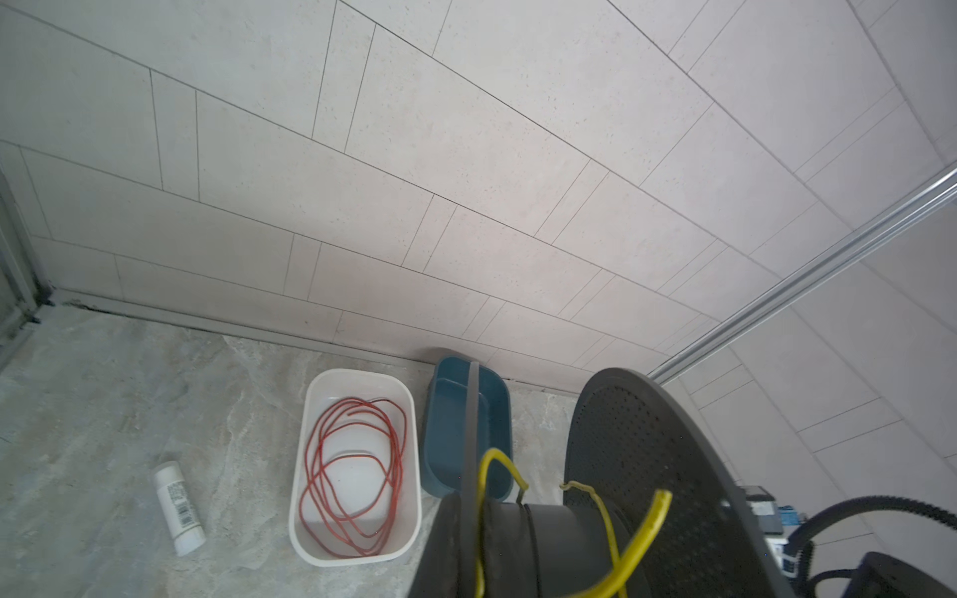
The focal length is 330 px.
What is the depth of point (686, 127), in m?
0.439
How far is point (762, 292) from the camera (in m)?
0.706
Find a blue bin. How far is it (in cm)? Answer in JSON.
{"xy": [443, 437], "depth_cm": 60.9}
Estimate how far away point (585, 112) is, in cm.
41.1
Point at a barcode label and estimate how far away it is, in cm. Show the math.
Pixel: (177, 489)
Edges: (173, 482), (189, 526)
Span in the image = √((189 − 173)² + (526 − 482)²) = 47 px
Physical span ≈ 5.0 cm
Distance = focal length × physical span / span in the image = 330 × 5.0 / 47 = 35.1 cm
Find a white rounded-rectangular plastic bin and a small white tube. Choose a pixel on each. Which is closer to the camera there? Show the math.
White rounded-rectangular plastic bin: pixel (357, 474), depth ≈ 50.0 cm
Small white tube: pixel (187, 532), depth ≈ 36.3 cm
Comparison: 36.3 < 50.0
Answer: small white tube
